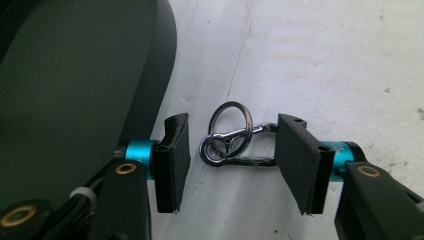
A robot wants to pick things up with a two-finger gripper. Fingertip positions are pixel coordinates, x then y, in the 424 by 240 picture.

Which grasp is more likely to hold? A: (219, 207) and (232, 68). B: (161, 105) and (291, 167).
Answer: A

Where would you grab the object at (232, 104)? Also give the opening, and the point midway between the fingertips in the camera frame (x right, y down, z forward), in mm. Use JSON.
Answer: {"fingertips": [[203, 205], [251, 70]], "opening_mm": 81, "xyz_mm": [9, 9, 122]}

